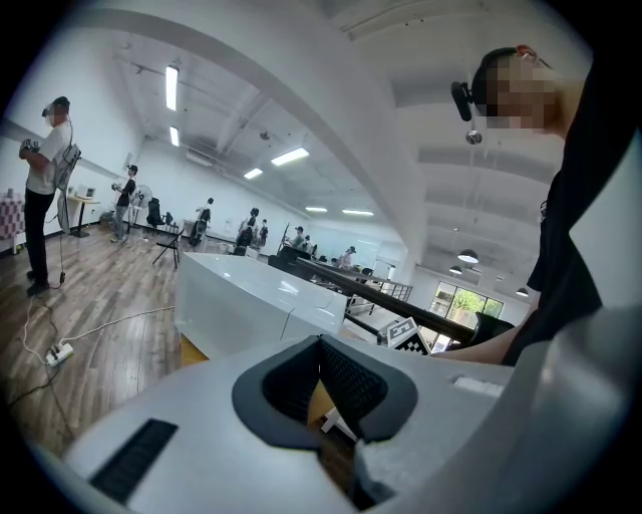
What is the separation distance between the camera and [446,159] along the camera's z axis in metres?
2.09

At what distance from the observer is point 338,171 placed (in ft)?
12.61

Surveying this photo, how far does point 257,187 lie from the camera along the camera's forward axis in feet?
18.43

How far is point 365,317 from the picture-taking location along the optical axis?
3111 mm

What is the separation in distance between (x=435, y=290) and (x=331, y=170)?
17.054 feet

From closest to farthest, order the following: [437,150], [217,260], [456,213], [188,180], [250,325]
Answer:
1. [250,325]
2. [217,260]
3. [437,150]
4. [456,213]
5. [188,180]

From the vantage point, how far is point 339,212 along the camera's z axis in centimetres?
596.2

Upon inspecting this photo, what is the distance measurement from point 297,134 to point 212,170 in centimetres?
347.3

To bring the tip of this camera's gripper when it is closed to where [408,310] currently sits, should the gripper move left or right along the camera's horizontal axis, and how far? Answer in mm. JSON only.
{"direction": "right", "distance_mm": 493}

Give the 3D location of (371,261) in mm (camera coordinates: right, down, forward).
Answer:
(1699, 109, 4832)

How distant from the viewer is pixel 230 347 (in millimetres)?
291

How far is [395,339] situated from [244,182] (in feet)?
21.16

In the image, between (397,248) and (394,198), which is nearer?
(394,198)

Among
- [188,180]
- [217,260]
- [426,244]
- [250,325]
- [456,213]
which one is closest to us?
[250,325]

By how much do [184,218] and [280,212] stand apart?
3.63 m

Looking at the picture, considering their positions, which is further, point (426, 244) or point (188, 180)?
point (426, 244)

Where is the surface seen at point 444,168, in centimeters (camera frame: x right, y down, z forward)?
(253.6, -183.2, 229.3)

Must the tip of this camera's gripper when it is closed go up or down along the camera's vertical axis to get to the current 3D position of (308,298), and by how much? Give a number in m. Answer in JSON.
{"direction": "down", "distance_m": 0.048}

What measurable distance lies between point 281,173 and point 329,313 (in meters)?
5.62

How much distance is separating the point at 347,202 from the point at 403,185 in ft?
10.23

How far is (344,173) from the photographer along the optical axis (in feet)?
12.67

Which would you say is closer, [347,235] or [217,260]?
[217,260]

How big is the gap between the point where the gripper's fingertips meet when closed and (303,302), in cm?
23.6

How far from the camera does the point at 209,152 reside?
3.67 metres

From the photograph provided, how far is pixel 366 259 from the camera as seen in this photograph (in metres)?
4.88

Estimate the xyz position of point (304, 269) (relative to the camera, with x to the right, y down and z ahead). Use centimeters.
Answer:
(-14.0, 10.3, 136.8)

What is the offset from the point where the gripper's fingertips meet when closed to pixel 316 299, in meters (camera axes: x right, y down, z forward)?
(-0.017, 0.055, 0.279)
